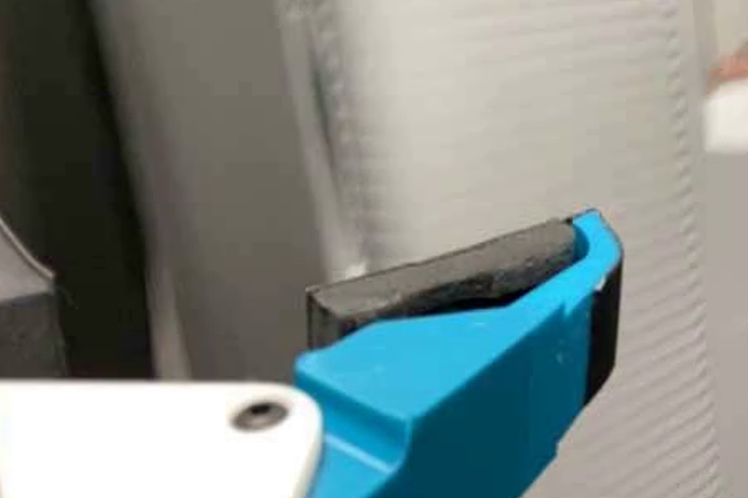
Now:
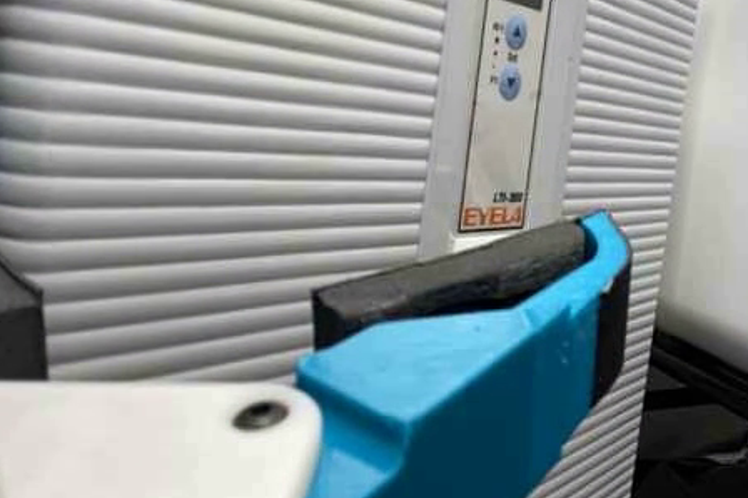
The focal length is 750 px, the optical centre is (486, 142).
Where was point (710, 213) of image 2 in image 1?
out of view
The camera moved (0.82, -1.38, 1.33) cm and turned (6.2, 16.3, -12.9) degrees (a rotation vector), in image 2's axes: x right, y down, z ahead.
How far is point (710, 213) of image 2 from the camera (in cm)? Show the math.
Same point in image 1: out of view, so can't triangulate
Depth by eye ≈ 42.8 cm
